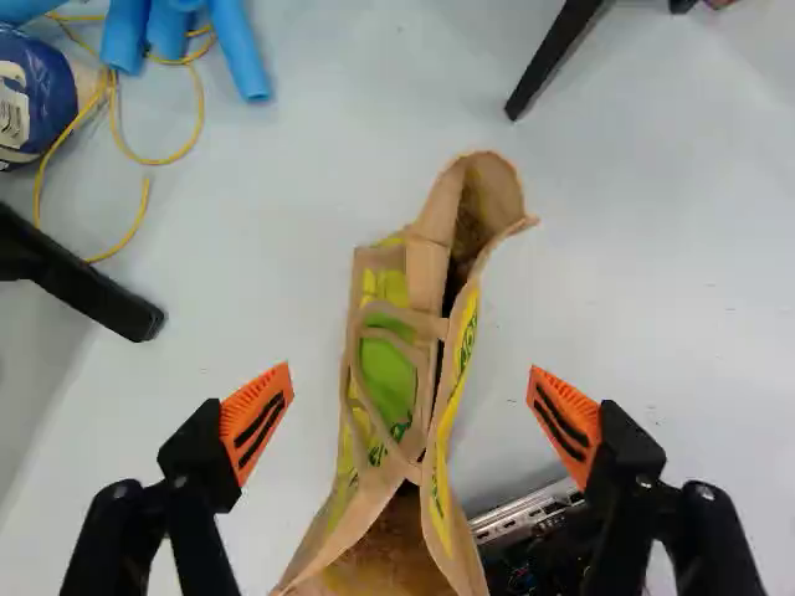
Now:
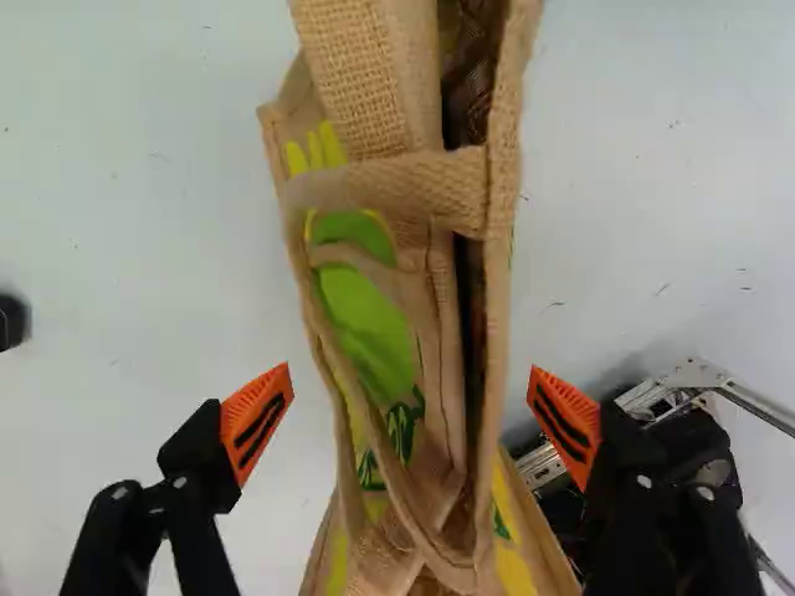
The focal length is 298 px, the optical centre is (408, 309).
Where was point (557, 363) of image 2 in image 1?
[508, 448]
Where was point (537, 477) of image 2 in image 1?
[479, 537]
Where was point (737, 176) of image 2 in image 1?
[639, 342]
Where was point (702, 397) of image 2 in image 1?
hidden
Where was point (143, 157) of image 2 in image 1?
[282, 256]
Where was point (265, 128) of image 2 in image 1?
[356, 259]
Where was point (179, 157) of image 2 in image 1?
[302, 261]
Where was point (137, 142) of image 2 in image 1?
[282, 248]
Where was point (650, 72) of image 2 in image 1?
[578, 272]
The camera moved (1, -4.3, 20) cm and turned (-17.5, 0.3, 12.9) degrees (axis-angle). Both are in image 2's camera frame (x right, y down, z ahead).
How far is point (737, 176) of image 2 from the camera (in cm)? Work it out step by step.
Match in image 1: (639, 342)
Lens distortion: too large to triangulate
Depth ≈ 39.2 cm
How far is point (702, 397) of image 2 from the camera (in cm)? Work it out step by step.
Match in image 1: hidden, so can't triangulate
Depth ≈ 38.5 cm
